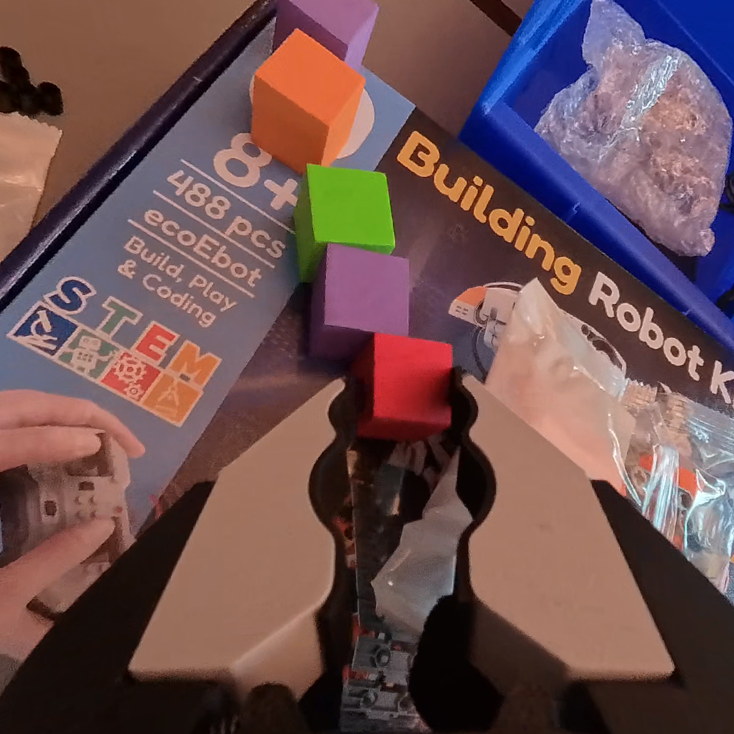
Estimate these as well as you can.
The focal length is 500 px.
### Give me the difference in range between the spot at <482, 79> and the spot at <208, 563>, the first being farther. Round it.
24 centimeters

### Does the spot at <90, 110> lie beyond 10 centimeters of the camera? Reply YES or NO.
YES

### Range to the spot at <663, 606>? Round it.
6 centimeters

